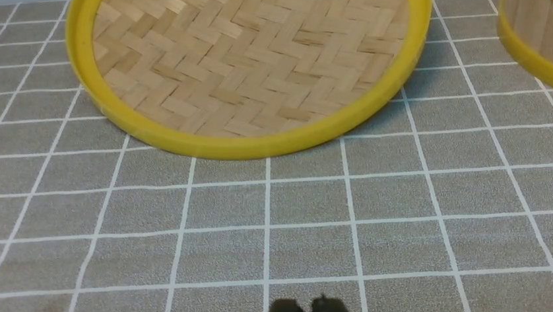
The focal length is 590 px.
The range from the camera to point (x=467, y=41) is 17.7 in.
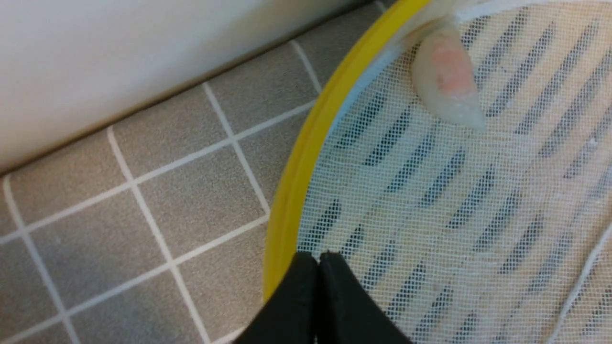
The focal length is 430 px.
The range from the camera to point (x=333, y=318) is 3.3 in.
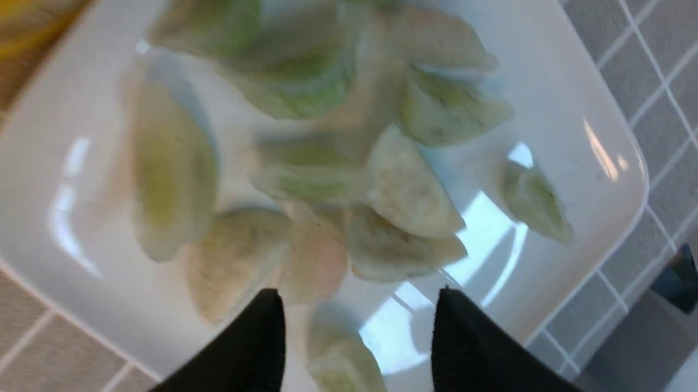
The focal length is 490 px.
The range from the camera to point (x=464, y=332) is 3.6 in.
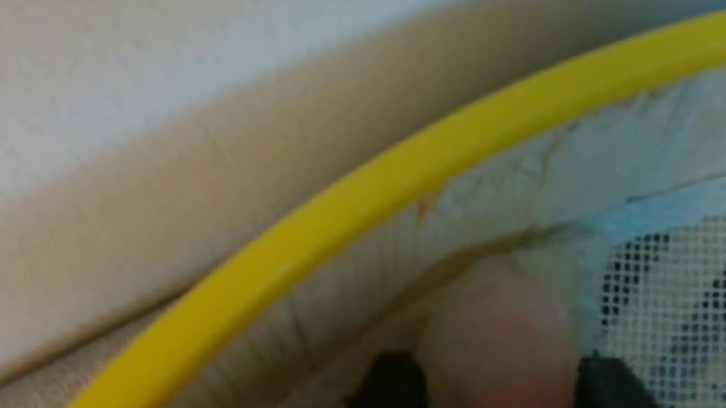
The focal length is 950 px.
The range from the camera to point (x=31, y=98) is 4.3 in.
